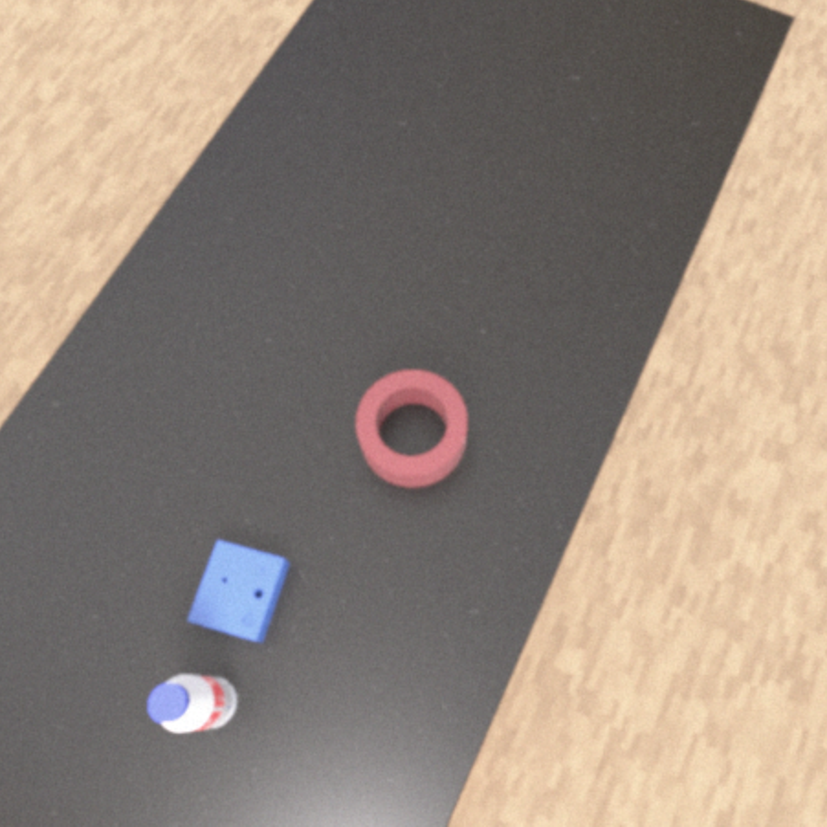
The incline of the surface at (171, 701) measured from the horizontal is 0°.
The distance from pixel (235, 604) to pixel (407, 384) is 27.9 cm.
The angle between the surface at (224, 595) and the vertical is 90°.
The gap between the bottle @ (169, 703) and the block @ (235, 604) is 4.2 cm.
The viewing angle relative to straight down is 19°.
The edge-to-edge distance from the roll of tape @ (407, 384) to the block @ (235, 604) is 12.9 cm.
